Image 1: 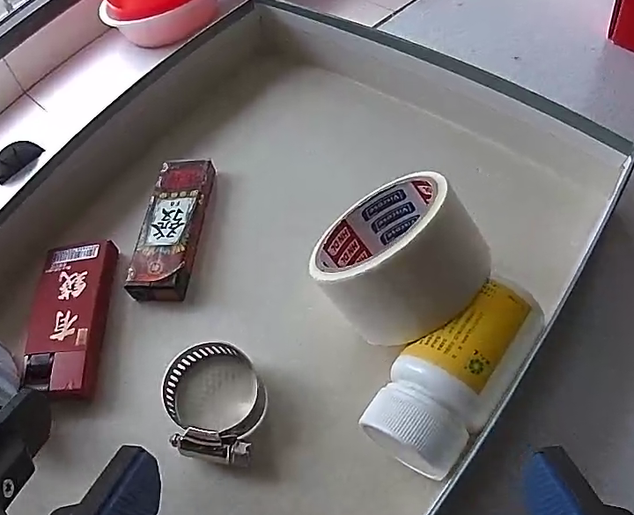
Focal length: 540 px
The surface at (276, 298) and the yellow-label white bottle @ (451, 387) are 8.2 cm apart.
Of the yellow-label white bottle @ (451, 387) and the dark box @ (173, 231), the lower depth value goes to the yellow-label white bottle.
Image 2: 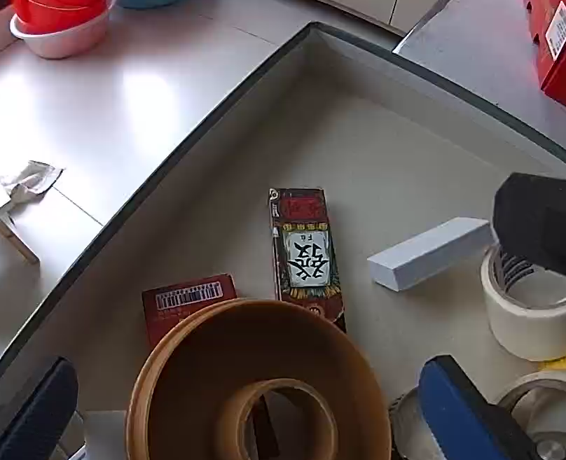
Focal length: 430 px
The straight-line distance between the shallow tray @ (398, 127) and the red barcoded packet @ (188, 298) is 15.1 cm.
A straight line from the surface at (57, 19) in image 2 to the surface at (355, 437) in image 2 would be 122.0 cm long.
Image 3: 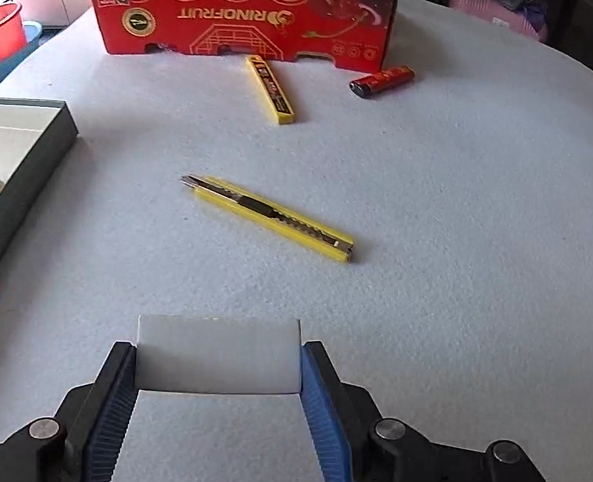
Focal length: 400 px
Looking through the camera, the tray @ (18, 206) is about 23.5 cm away.
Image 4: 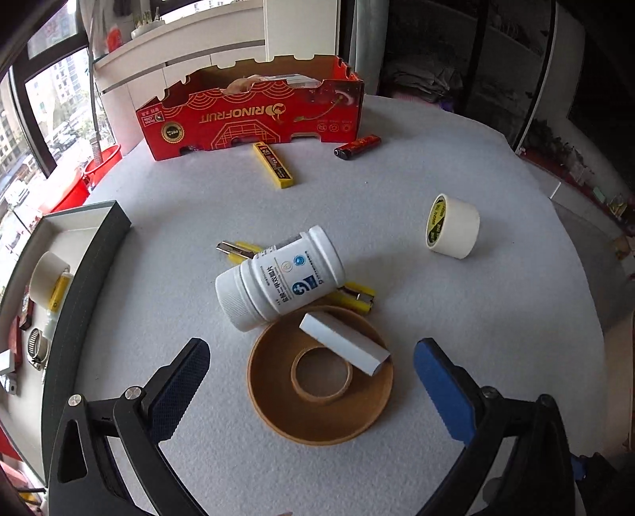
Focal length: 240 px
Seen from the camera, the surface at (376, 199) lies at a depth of 22.3 cm.
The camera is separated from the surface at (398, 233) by 20.0 cm.
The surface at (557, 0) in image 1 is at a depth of 30.6 cm.
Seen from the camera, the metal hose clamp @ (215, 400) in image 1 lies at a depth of 18.5 cm.
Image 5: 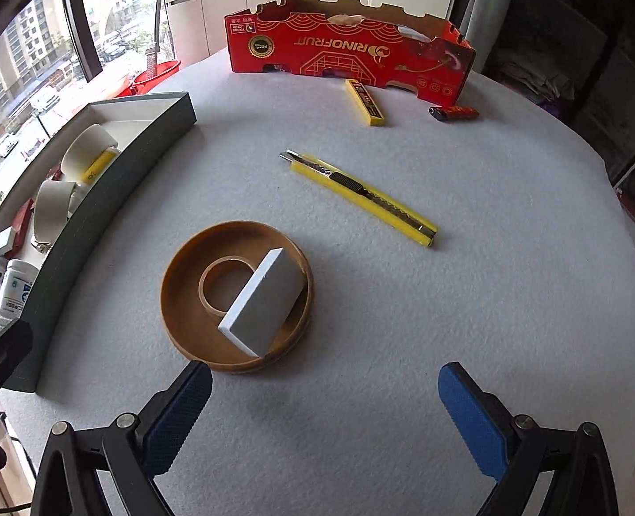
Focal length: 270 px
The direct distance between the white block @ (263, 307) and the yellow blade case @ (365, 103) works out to 22.6 cm.
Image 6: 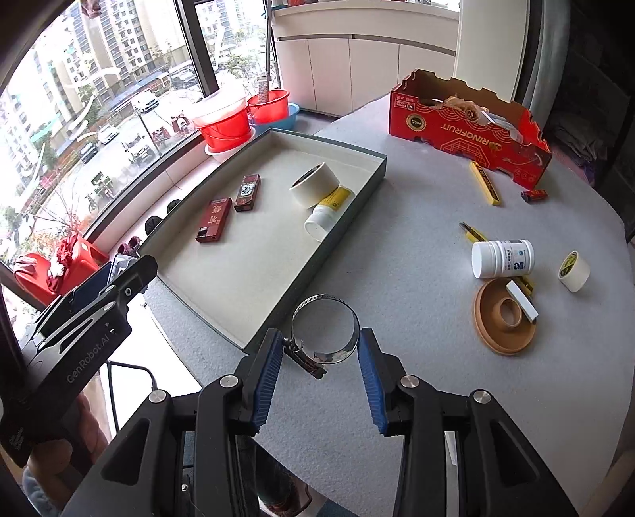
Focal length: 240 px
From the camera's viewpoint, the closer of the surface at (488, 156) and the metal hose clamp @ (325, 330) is the metal hose clamp @ (325, 330).
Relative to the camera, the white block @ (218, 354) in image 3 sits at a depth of 11.4 cm.
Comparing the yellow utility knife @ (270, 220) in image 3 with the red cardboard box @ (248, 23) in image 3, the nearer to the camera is the yellow utility knife.
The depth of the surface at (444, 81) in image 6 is 38.8 cm.
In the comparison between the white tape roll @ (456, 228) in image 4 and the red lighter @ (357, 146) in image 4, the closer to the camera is the white tape roll.
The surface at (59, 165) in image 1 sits 22.3 cm from the camera.
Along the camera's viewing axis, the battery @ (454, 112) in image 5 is 24.8 cm out.
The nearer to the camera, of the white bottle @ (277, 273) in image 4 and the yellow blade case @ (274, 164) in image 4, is the white bottle.
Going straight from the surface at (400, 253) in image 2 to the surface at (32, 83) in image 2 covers 117.9 cm.
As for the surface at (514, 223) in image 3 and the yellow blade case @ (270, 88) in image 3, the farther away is the yellow blade case @ (270, 88) in image 3.
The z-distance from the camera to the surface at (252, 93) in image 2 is 19.1 cm.
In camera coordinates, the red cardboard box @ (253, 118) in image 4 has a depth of 24.8 cm.
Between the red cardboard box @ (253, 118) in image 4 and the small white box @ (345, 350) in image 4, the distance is 27.2 cm.
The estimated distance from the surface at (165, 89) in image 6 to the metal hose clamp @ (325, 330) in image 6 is 168.5 cm.
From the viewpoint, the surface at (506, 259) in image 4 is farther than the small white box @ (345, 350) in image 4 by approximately 6.9 cm.
